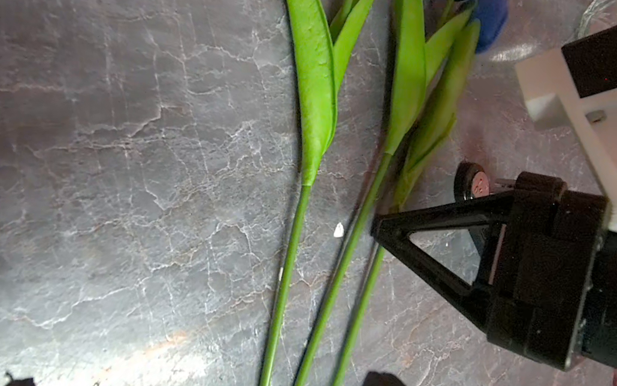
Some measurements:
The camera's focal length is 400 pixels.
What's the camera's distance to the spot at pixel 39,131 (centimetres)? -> 12.6 centimetres from the camera.
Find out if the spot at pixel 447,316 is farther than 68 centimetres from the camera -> No.
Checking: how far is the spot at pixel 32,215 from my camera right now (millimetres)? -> It's about 127 millimetres away.
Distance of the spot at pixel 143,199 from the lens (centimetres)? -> Roughly 15.9 centimetres.
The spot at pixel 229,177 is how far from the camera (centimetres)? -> Around 19.2 centimetres.
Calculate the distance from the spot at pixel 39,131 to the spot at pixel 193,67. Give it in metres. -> Looks like 0.072 metres.
